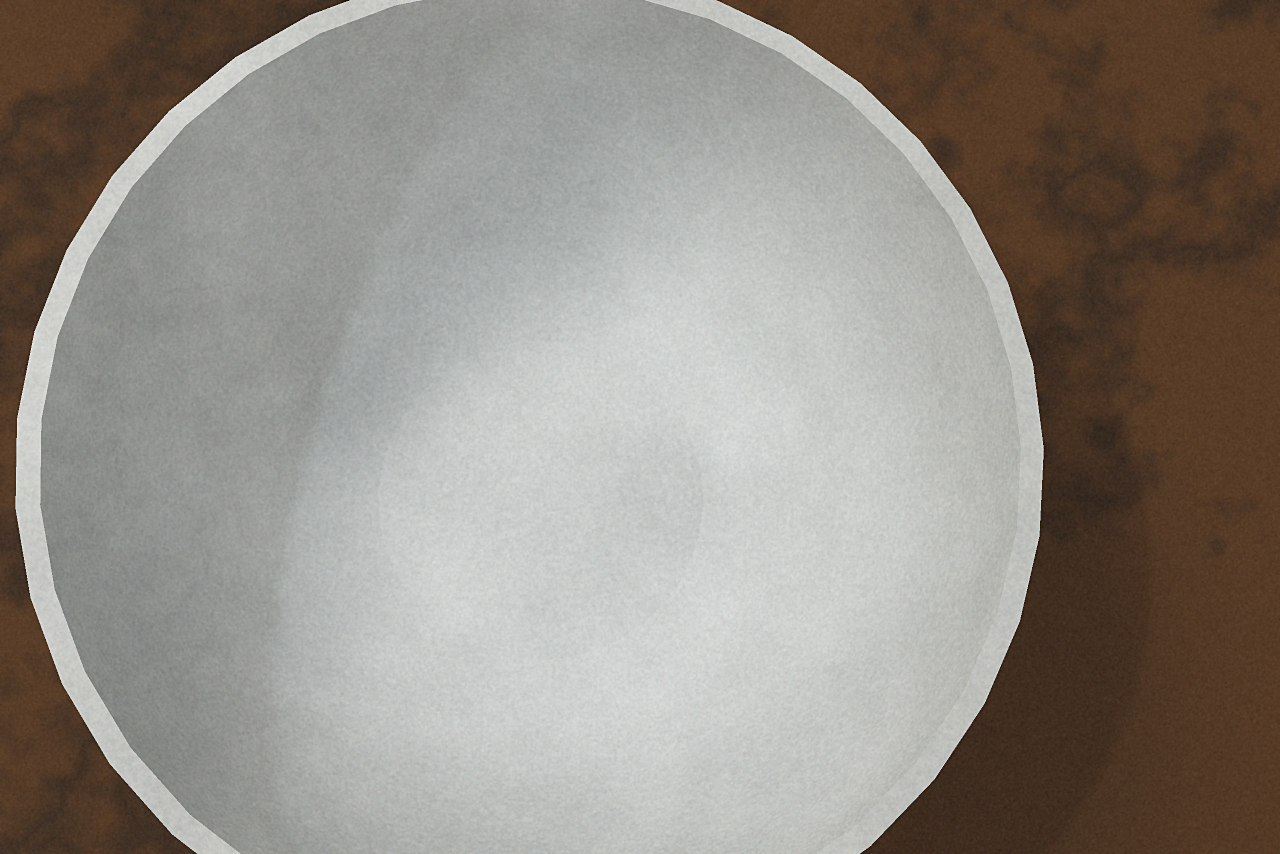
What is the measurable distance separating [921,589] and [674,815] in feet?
0.15

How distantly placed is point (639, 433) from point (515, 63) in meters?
0.06

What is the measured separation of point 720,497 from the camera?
0.24 meters

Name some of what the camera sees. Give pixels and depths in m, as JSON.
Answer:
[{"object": "bowl", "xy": [529, 444], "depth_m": 0.243}]

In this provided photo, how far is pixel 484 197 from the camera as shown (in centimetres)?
24.0

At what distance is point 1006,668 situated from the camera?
0.800 feet

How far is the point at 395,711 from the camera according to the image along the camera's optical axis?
0.750ft

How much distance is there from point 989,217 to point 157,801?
16.1 cm

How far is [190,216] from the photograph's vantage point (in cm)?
21.4

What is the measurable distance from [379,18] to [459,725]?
0.10 meters

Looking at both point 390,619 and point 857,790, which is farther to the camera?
point 390,619

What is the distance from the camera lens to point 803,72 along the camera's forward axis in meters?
0.21

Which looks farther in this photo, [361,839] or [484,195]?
[484,195]

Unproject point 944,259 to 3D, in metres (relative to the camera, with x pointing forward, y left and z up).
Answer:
(0.211, -0.042, 0.023)

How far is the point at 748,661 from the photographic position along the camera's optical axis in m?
0.23

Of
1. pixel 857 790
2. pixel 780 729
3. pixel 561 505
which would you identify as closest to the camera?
pixel 857 790

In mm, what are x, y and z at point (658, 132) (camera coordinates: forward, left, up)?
(232, -3, 44)

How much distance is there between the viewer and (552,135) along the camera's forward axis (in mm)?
235
